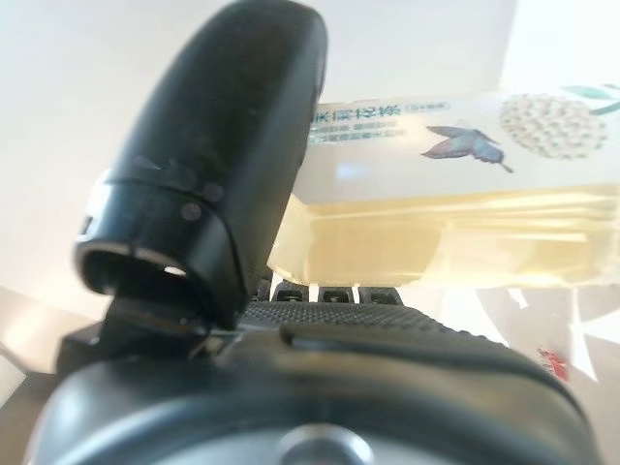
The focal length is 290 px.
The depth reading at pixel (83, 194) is 12.3 in.
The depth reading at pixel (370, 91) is 8.7 in.
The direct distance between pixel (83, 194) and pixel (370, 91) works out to 11.9 in.
